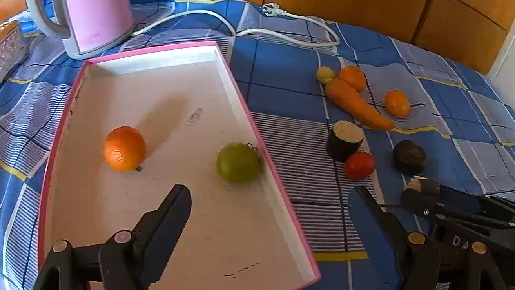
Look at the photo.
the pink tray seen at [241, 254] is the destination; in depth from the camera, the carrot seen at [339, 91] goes closer
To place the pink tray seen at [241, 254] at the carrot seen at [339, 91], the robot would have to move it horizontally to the right in the image.
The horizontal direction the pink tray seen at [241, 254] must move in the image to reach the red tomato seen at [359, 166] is right.
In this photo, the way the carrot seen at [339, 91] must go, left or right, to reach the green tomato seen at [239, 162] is left.
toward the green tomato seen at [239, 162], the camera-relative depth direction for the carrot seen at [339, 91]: closer
